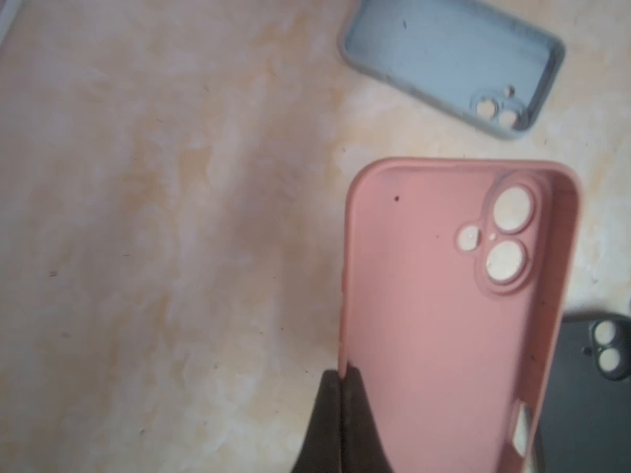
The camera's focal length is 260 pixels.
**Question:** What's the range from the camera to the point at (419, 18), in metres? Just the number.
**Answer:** 0.192

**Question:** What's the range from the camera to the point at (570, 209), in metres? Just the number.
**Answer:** 0.078

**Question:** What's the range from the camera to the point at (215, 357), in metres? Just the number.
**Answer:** 0.214

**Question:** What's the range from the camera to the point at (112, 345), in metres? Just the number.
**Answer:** 0.229

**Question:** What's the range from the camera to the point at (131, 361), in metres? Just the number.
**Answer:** 0.226

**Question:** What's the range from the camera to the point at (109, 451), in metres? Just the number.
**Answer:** 0.228

